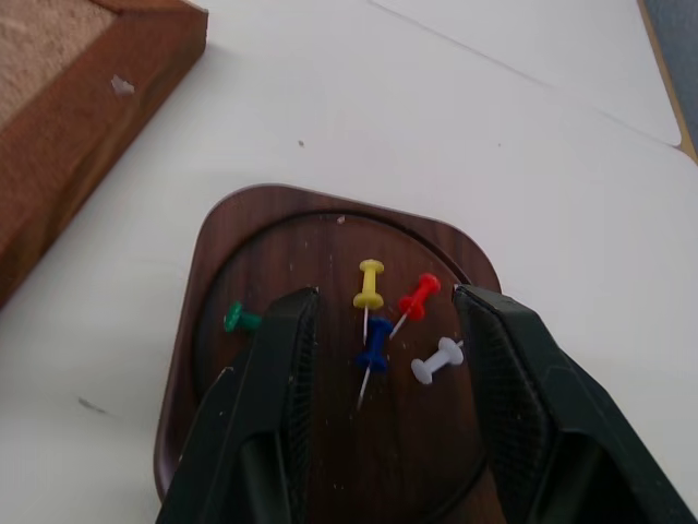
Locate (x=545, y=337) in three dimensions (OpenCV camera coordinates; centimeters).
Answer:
(3.3, 1.2, 7.1)

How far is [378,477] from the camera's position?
107mm

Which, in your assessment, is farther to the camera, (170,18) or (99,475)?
(170,18)

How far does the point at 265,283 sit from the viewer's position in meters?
0.12

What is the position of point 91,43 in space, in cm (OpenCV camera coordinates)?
(-7.2, -6.2, 12.0)

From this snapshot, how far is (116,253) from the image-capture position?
110 millimetres

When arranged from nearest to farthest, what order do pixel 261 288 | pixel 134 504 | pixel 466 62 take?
1. pixel 134 504
2. pixel 261 288
3. pixel 466 62

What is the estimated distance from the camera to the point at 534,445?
0.06 m

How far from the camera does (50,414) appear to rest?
9.1 centimetres

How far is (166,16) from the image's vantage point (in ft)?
0.43

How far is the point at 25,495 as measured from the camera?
84mm

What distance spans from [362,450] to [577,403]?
2.46 inches

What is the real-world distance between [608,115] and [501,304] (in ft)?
0.73

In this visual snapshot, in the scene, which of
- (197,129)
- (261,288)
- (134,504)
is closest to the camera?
(134,504)

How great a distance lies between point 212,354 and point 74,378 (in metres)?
0.03

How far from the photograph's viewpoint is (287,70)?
164mm

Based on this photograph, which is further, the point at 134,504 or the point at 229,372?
the point at 134,504

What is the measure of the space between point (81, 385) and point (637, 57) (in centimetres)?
37.1

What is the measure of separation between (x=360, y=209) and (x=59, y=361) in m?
0.09

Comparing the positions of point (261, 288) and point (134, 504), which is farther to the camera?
point (261, 288)

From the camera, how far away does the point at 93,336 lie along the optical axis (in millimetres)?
100

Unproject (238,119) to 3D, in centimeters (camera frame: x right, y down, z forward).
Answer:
(-3.6, -4.9, 14.5)

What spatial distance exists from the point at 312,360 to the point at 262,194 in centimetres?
6.5
